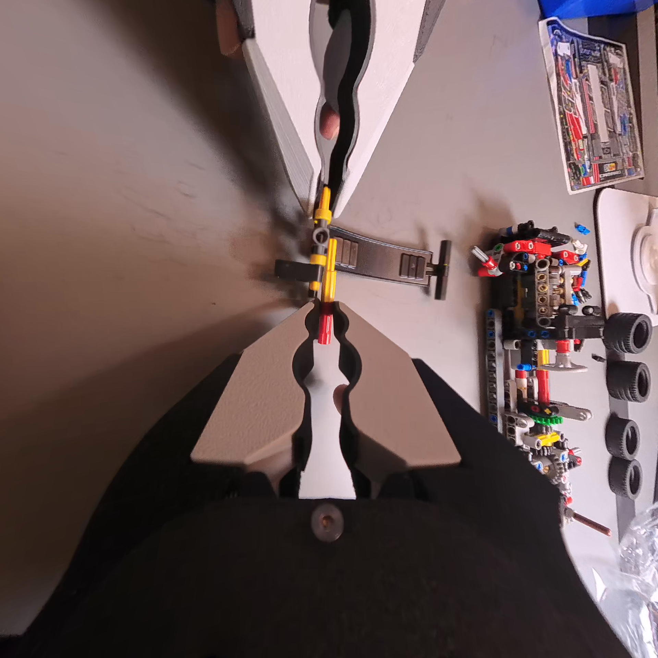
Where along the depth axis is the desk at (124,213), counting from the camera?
12.0 cm
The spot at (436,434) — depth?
6.9 cm
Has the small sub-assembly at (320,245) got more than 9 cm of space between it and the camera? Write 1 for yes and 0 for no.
1
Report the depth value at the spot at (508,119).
23.9 cm
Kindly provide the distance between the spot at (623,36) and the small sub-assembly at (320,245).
53.7 cm
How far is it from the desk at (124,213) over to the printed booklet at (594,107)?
47.1 cm
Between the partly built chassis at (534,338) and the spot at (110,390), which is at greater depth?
the partly built chassis at (534,338)
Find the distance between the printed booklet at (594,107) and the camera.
30.7 cm
